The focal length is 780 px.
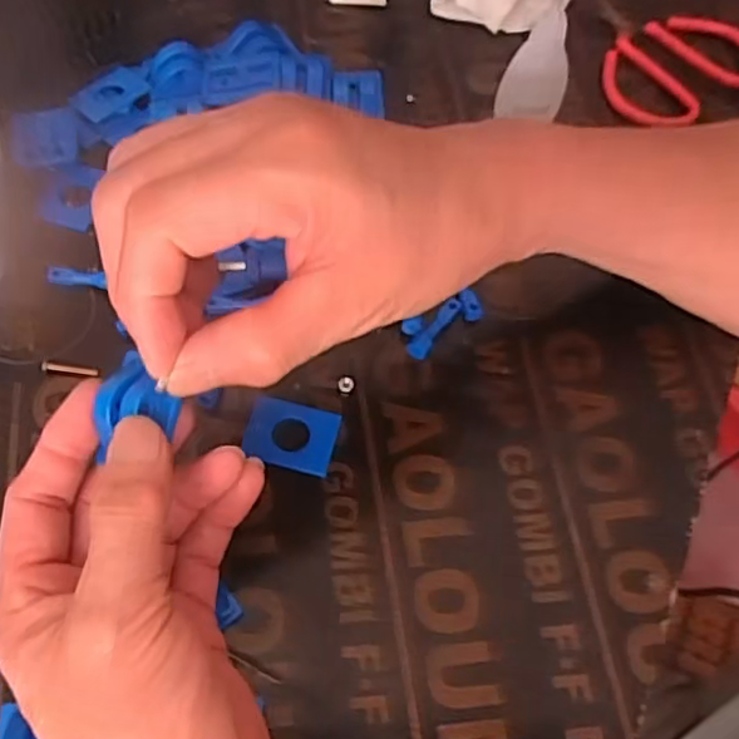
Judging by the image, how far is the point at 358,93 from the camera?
0.46 meters

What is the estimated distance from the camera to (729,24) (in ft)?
1.65

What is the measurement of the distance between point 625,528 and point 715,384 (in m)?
0.09

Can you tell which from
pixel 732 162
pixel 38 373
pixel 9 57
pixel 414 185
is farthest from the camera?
pixel 9 57

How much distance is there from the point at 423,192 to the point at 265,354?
2.82 inches

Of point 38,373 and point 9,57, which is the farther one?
point 9,57

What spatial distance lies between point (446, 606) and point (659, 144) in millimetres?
203

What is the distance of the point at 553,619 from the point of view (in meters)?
0.33

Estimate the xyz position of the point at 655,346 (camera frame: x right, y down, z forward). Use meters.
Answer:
(0.138, -0.009, 0.398)

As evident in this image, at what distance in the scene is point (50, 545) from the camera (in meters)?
0.26

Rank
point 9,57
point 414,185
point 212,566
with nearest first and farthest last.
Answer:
1. point 414,185
2. point 212,566
3. point 9,57

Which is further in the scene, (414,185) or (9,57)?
(9,57)

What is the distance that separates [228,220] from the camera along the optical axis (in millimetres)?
230

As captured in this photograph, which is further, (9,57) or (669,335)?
(9,57)

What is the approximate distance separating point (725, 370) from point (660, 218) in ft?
0.35

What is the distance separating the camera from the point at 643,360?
394 mm

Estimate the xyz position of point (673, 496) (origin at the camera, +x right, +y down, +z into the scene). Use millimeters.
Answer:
(133, 57, 357)

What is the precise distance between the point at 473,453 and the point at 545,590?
68 millimetres

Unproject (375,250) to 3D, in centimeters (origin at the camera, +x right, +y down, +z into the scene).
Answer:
(0.1, -3.7, 25.3)

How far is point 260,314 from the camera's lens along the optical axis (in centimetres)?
25.1

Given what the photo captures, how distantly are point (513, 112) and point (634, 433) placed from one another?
19.4cm

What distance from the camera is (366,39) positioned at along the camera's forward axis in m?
0.50

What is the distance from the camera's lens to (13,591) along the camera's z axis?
0.24 meters
